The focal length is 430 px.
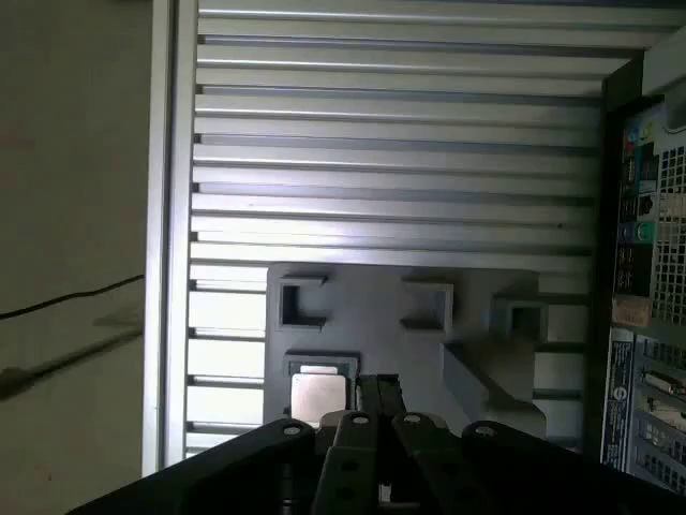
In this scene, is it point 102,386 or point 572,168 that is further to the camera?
point 102,386

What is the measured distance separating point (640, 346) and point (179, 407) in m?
0.368

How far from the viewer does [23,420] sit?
119.8 cm

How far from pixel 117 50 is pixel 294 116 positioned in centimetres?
110.0

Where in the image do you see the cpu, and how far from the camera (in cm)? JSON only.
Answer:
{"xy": [316, 396], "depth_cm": 32.7}

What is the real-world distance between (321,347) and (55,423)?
4.072ft

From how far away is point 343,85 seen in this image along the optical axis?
0.340m

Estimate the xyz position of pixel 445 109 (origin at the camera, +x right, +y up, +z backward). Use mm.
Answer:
(81, 122, -339)

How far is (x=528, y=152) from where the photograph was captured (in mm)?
338

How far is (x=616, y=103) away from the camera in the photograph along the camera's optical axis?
1.004 ft

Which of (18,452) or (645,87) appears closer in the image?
(645,87)

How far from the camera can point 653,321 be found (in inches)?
11.00

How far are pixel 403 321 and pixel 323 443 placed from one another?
0.758 ft

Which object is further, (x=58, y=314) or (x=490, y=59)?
(x=58, y=314)

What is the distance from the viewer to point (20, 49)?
115.9cm

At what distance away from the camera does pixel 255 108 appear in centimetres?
34.2

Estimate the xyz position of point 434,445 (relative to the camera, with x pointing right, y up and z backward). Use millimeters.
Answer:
(22, -44, -101)

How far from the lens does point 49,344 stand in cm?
118.5
